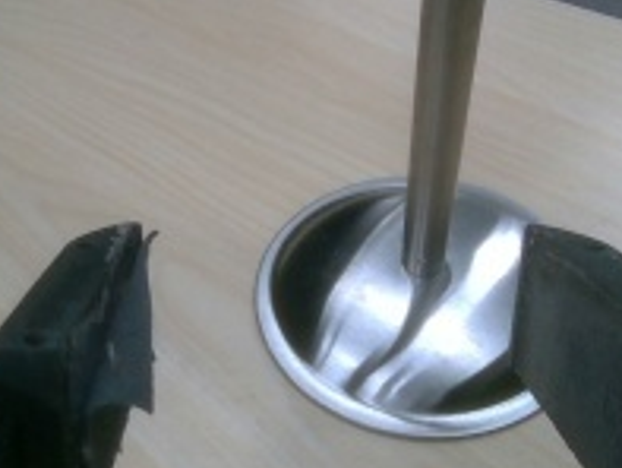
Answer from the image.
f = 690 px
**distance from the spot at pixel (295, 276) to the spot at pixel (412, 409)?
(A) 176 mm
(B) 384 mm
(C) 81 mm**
(C)

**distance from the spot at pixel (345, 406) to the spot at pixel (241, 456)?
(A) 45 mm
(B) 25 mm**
(A)

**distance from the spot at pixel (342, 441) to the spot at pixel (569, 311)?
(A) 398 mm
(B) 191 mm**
(B)

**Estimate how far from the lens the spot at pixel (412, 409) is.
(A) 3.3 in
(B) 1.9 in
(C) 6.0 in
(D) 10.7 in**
(D)

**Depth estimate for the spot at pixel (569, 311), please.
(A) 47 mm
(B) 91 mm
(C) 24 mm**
(B)

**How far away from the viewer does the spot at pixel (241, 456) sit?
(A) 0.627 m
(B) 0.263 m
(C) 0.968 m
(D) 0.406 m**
(B)

